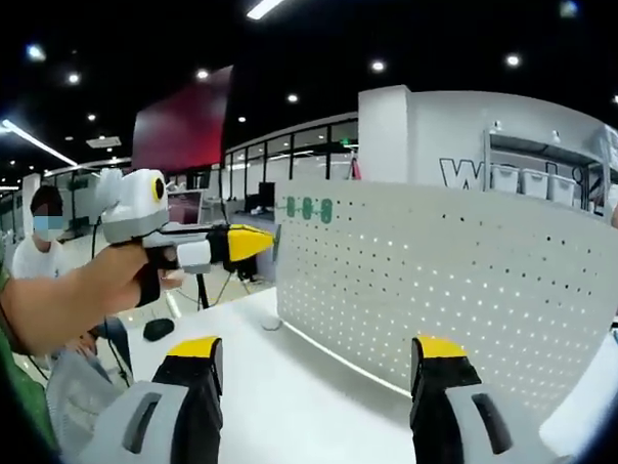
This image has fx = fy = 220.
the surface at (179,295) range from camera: 208.9 centimetres
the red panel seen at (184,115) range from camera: 57.9 centimetres
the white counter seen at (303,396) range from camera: 31.2 centimetres
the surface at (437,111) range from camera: 208.7 centimetres
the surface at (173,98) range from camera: 58.6 centimetres
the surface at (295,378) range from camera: 35.9 centimetres
